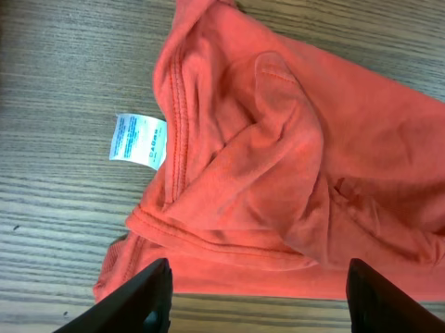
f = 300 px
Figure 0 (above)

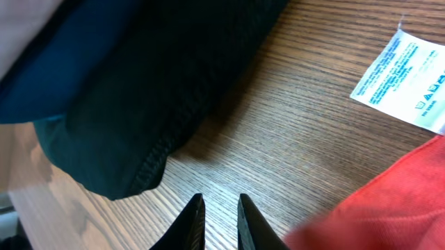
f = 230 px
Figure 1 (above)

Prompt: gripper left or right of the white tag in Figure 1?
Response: Left.

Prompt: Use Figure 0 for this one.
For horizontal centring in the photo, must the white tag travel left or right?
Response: Right.

